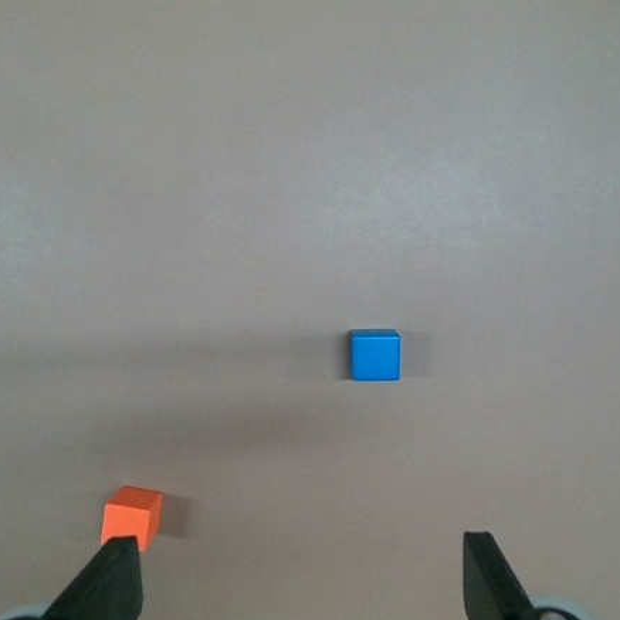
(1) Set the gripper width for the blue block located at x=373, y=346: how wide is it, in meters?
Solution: 0.049 m
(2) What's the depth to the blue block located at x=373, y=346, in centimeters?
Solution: 57.1 cm
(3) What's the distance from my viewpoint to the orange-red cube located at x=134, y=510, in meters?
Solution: 0.597 m
